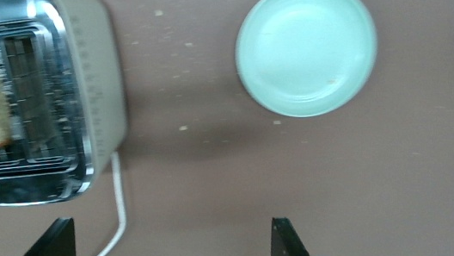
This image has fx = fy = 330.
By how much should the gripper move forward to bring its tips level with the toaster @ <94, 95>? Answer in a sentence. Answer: The forward distance from the fingertips along the approach axis to the toaster @ <94, 95> is 9in.
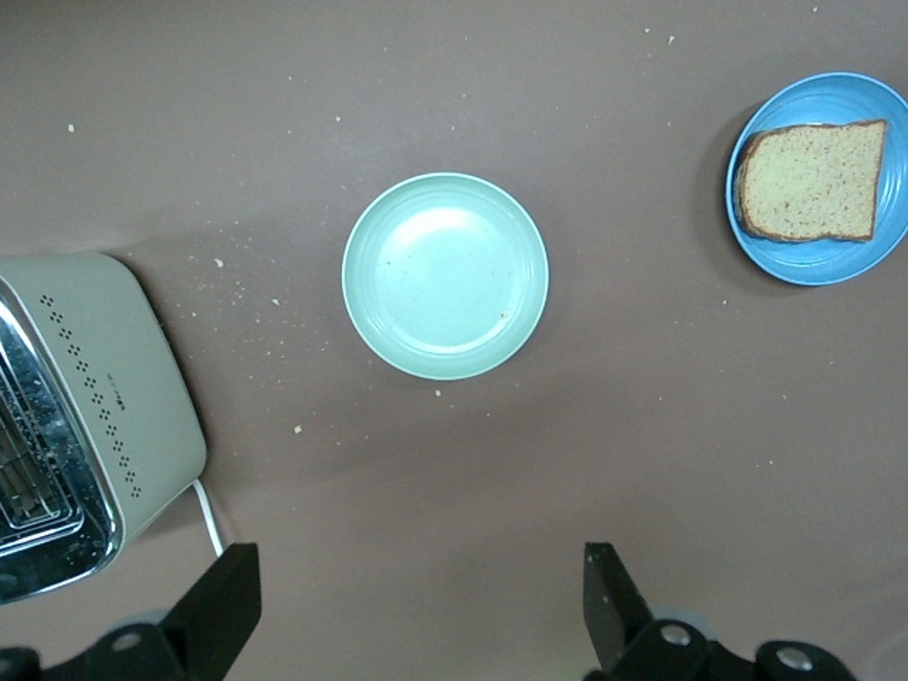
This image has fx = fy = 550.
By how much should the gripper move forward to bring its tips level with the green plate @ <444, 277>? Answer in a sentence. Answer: The forward distance from the fingertips along the approach axis to the green plate @ <444, 277> is 15in.
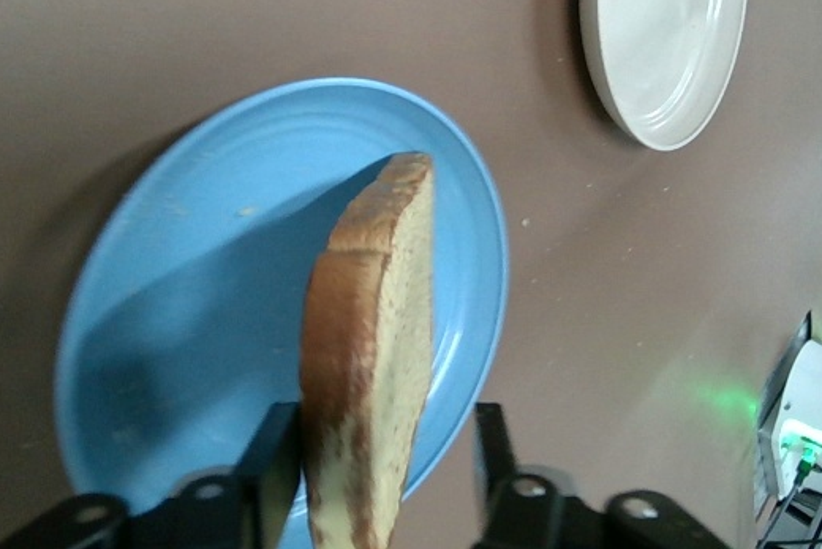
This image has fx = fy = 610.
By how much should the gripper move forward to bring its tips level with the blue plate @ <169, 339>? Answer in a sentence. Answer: The forward distance from the fingertips along the approach axis to the blue plate @ <169, 339> is 2in.
